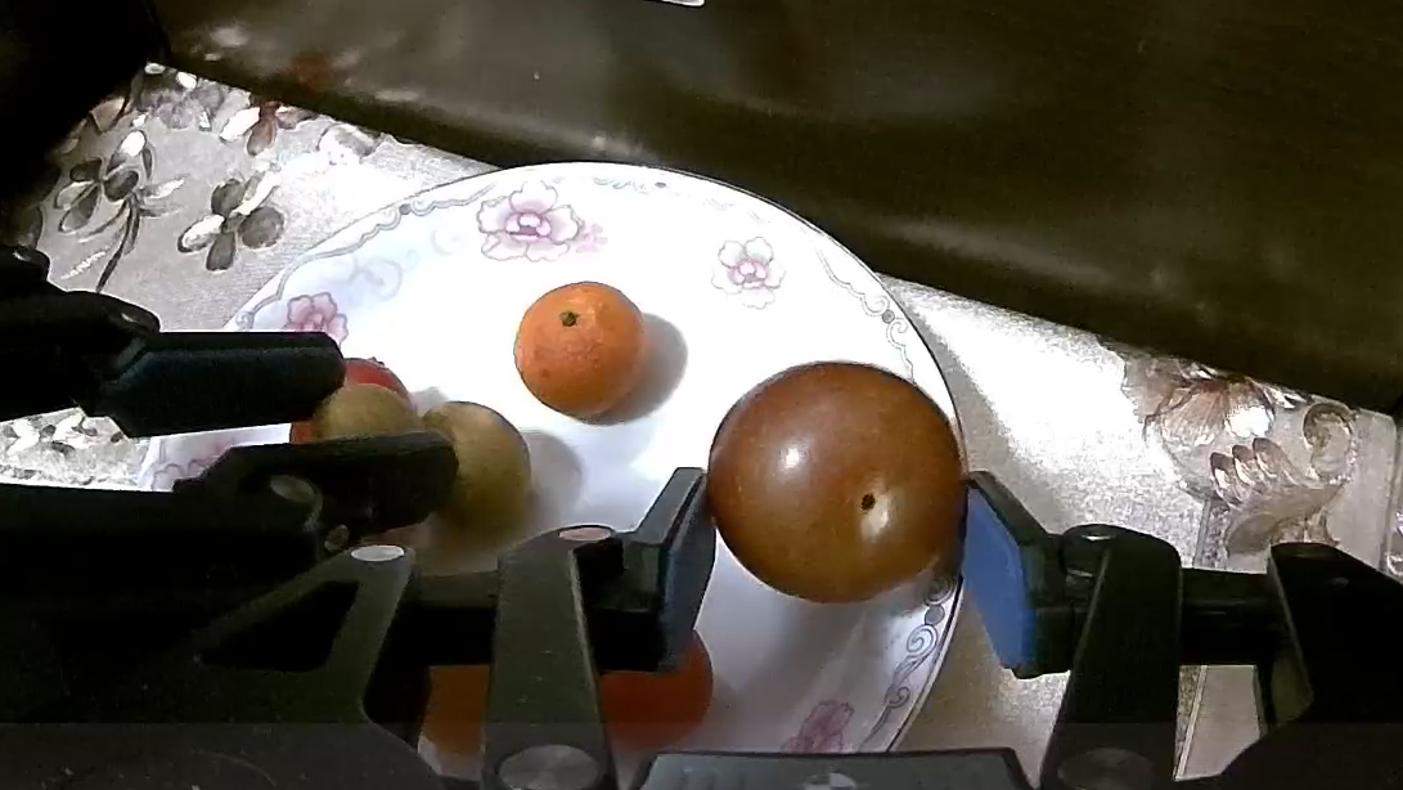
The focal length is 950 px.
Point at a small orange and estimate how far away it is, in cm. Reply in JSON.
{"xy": [579, 349], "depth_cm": 20.0}
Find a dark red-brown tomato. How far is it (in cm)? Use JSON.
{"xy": [836, 481], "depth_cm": 12.3}
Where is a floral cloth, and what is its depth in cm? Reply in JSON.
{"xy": [1344, 459], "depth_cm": 20.2}
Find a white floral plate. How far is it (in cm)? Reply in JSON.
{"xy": [418, 268], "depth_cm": 22.5}
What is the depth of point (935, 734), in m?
0.17
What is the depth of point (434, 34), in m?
0.25
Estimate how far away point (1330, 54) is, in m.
0.16
